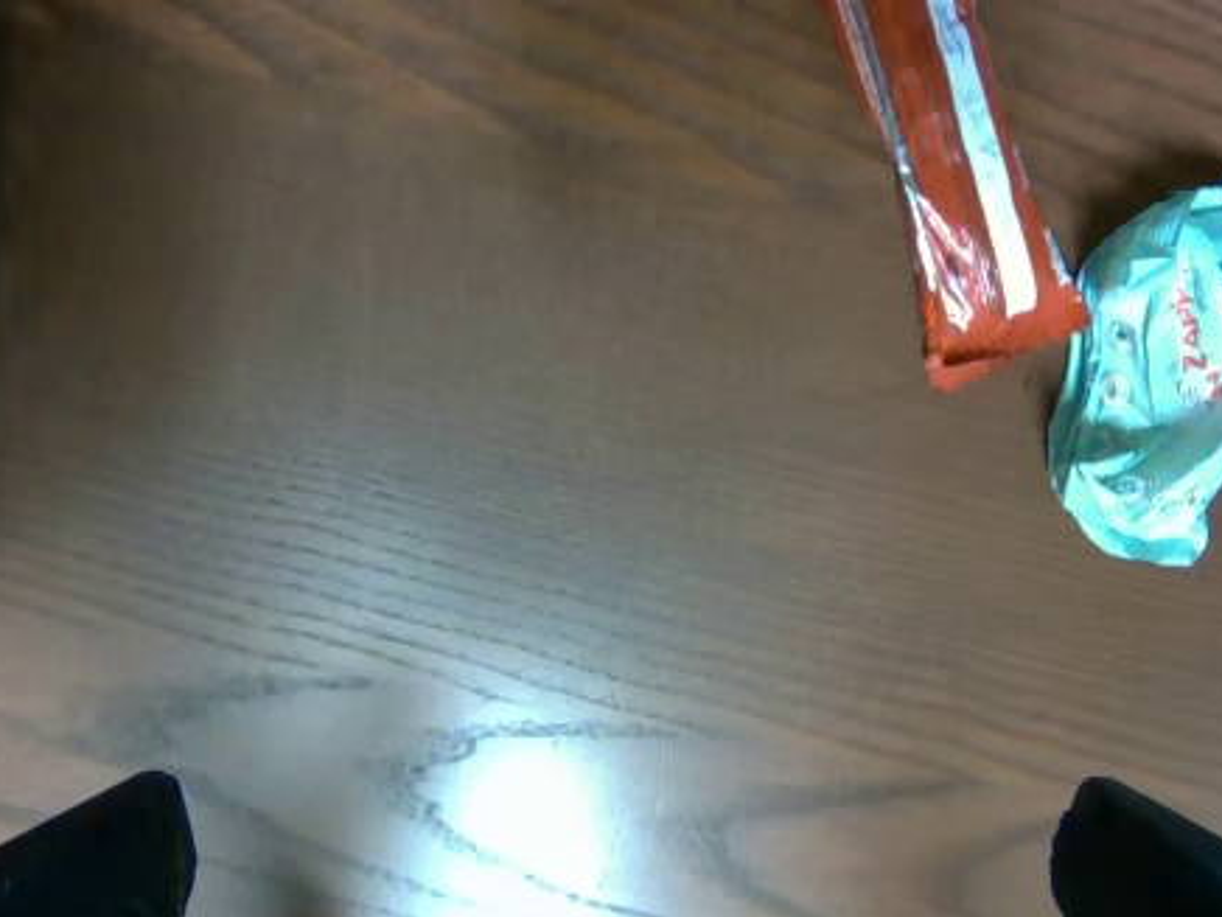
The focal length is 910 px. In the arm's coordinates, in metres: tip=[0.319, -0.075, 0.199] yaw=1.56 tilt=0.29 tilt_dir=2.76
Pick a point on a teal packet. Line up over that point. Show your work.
Teal packet: pixel (1144, 433)
Going straight down, the gripper lands at: (545, 490)
Gap right in the picture: about 0.186 m
Gap up in the picture: about 0.024 m
Picture right, in the arm's axes = (cos(yaw), sin(yaw)) = (cos(1.56), sin(1.56)) = (0.011, 1.000)
Picture up, in the arm's axes = (-sin(yaw), cos(yaw)) = (-1.000, 0.011)
Move = gap right * picture right + gap up * picture up = 0.186 * (0.011, 1.000) + 0.024 * (-1.000, 0.011) = (-0.022, 0.186) m
Goal = tip + move = (0.319, -0.075) + (-0.022, 0.186) = (0.297, 0.111) m
Distance to move = sqrt((-0.022)^2 + 0.186^2) = 0.187 m
Already lined up (within 0.02 m)? 0.187 >= 0.02, so no
